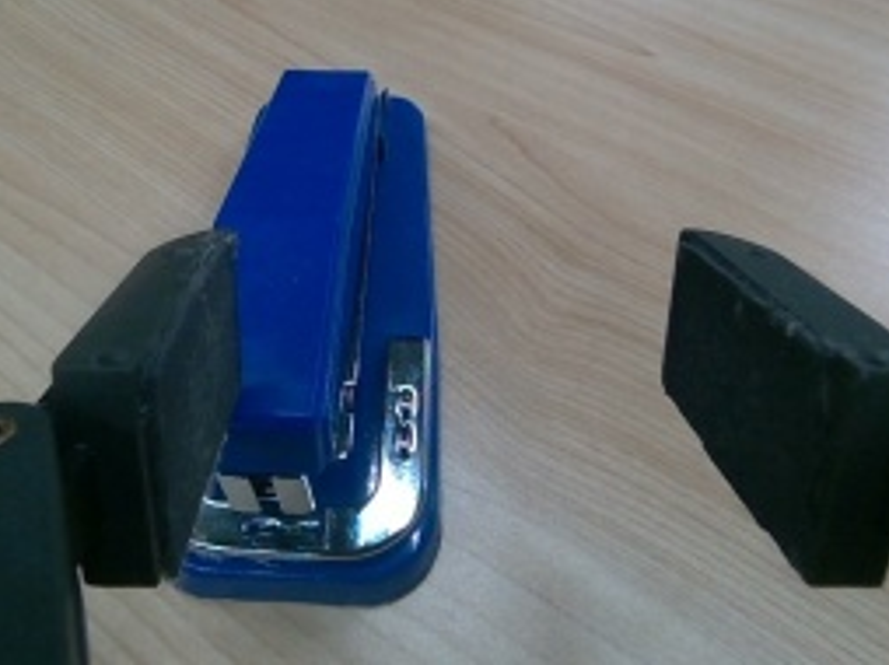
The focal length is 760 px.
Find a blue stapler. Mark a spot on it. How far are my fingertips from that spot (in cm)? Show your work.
Where the fingertips would meet: pixel (453, 302), depth ≈ 11.2 cm
Blue stapler: pixel (316, 526), depth ≈ 14.1 cm
Ahead = object depth - fingertip depth = 14.1 - 11.2 = 2.9 cm
Right of the fingertips ≈ -2.3 cm
Down from the fingertips ≈ 4.4 cm
Straight-line distance = √(ahead² + right² + down²) = √(2.9² + (-2.3)² + 4.4²) = 5.7 cm
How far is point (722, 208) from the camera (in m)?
0.204
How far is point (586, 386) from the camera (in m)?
0.172
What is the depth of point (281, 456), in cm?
9.9
